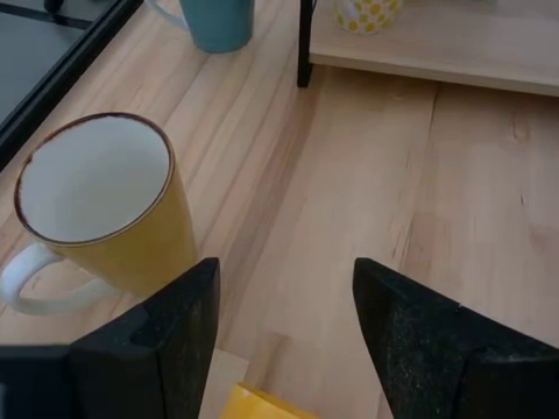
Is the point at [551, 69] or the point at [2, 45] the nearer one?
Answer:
the point at [551, 69]
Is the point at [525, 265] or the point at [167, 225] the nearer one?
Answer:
the point at [167, 225]
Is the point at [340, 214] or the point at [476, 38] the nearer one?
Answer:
the point at [340, 214]
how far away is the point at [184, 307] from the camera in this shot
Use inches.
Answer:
2.8 in
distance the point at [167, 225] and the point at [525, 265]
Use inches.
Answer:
11.0 in
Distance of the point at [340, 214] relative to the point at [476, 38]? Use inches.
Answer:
9.2 in
